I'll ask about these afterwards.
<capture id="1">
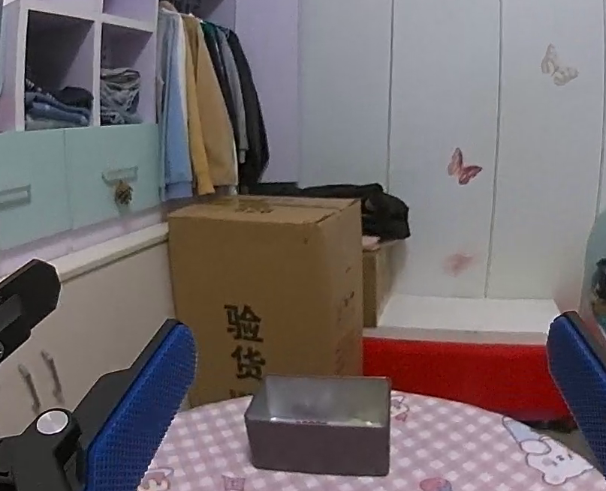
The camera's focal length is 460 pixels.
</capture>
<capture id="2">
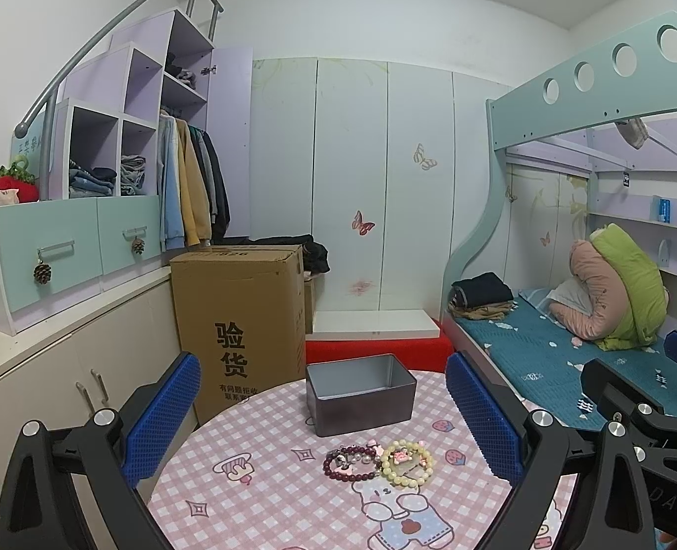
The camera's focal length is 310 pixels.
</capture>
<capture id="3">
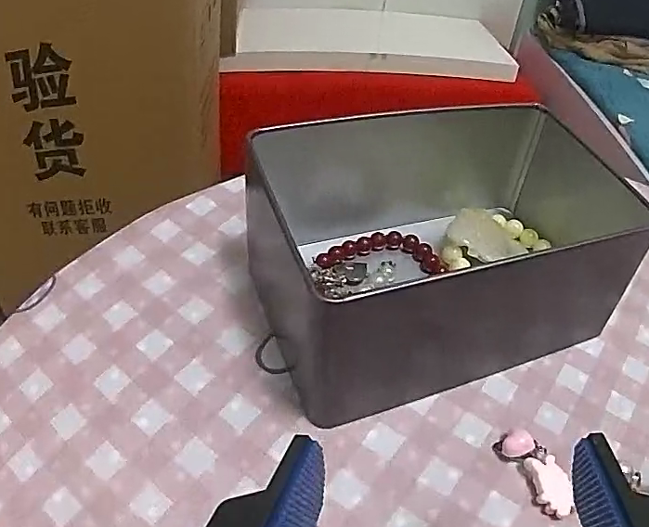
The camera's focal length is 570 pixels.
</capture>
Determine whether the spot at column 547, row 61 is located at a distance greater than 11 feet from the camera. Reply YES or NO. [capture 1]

NO

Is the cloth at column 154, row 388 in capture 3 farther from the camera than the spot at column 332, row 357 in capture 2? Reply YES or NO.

NO

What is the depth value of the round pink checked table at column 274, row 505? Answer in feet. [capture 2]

approximately 0.9 feet

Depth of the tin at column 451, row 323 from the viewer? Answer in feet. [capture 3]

approximately 0.6 feet

